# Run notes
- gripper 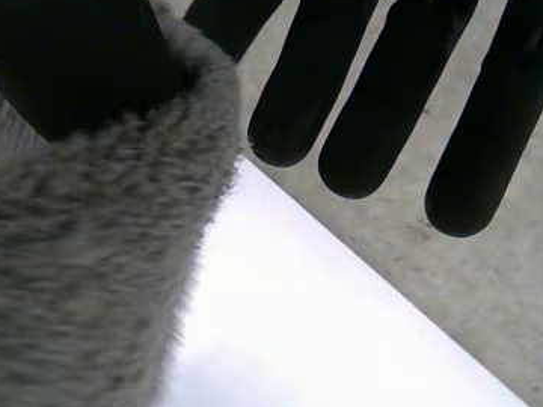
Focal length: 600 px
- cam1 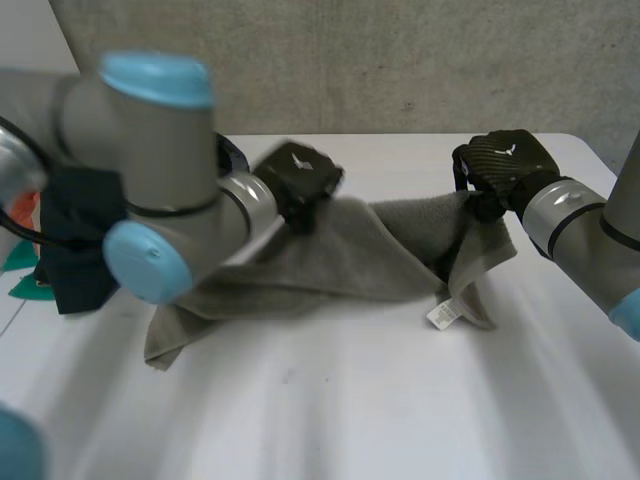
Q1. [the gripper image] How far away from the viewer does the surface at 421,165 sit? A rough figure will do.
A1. 0.62 m.

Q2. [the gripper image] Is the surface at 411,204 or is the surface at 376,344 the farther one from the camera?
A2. The surface at 411,204.

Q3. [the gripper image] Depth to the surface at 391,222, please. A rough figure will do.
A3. 0.64 m.

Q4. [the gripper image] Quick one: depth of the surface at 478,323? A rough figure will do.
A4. 0.61 m.

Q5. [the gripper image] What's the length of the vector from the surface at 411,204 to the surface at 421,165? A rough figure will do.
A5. 0.04 m.

